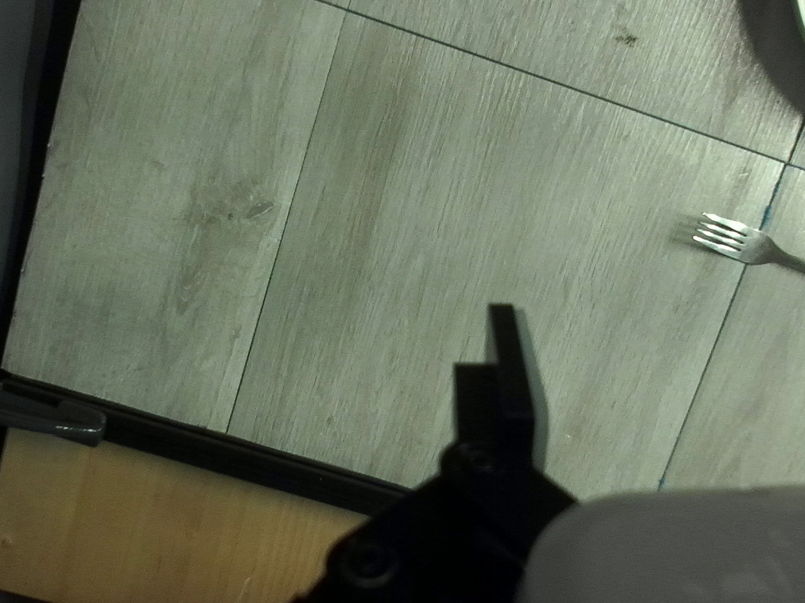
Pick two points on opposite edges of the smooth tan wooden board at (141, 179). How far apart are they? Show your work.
True size ≈ 15.5 cm
Opposite edges: (49, 154), (284, 219)
Apparent size = √((284 − 49)² + (219 − 154)²) = 244 px
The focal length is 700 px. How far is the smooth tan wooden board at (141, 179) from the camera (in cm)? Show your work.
Depth = focal length × true size ÷ apparent size = 700 × 15.5 ÷ 244 = 44.5 cm
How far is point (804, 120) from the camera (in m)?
0.462
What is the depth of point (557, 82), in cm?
45.1
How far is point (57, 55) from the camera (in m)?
0.441
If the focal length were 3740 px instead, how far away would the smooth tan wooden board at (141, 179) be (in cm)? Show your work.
Depth = focal length × true size ÷ apparent size = 3740 × 15.5 ÷ 244 = 237.6 cm
